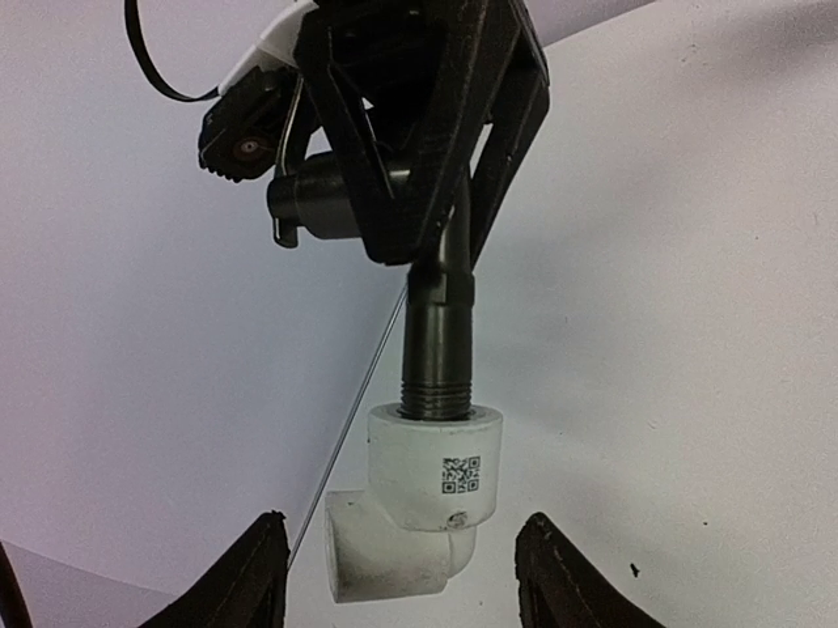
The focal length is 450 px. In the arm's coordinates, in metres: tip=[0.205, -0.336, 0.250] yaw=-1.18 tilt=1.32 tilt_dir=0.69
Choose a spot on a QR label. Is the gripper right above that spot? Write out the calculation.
QR label: pixel (461, 471)
Going straight down, the gripper lands at: (450, 539)
Error right in the picture ≈ 0.009 m
Error up in the picture ≈ 0.015 m
Picture right, in the arm's axes = (cos(yaw), sin(yaw)) = (cos(-1.18), sin(-1.18)) = (0.381, -0.925)
Picture up, in the arm's axes = (-sin(yaw), cos(yaw)) = (0.925, 0.381)
Move = error right × picture right + error up × picture up = 0.009 × (0.381, -0.925) + 0.015 × (0.925, 0.381) = (0.017, -0.003) m
Goal = tip + move = (0.205, -0.336) + (0.017, -0.003) = (0.222, -0.339) m
Length of the move = √(0.017² + (-0.003)²) = 0.017 m
Lined up (within 0.02 m)? 0.017 < 0.02, so yes
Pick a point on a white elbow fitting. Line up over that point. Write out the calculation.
White elbow fitting: pixel (400, 535)
Going straight down, the gripper lands at: (450, 539)
Error right in the picture ≈ -0.010 m
Error up in the picture ≈ 0.002 m
Picture right, in the arm's axes = (cos(yaw), sin(yaw)) = (cos(-1.18), sin(-1.18)) = (0.381, -0.925)
Picture up, in the arm's axes = (-sin(yaw), cos(yaw)) = (0.925, 0.381)
Move = error right × picture right + error up × picture up = -0.010 × (0.381, -0.925) + 0.002 × (0.925, 0.381) = (-0.002, 0.010) m
Goal = tip + move = (0.205, -0.336) + (-0.002, 0.010) = (0.203, -0.326) m
Length of the move = √((-0.002)² + 0.010²) = 0.010 m
Lined up before moving (within 0.02 m)? 0.010 < 0.02, so yes
